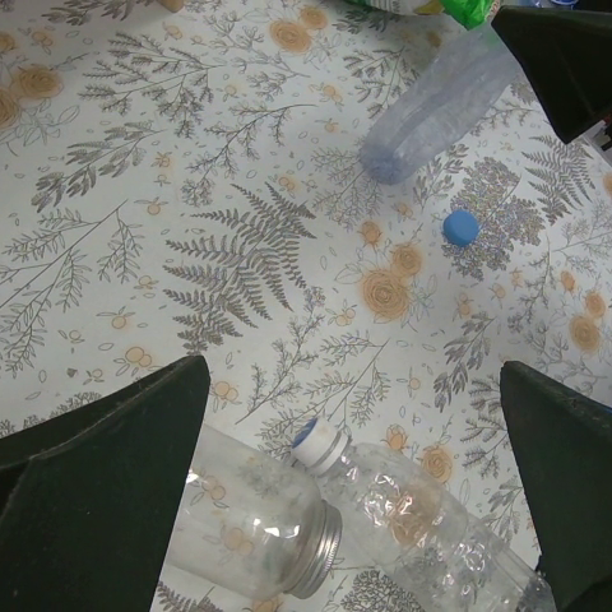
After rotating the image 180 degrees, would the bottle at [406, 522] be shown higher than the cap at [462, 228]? yes
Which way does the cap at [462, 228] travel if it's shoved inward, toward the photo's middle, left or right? left
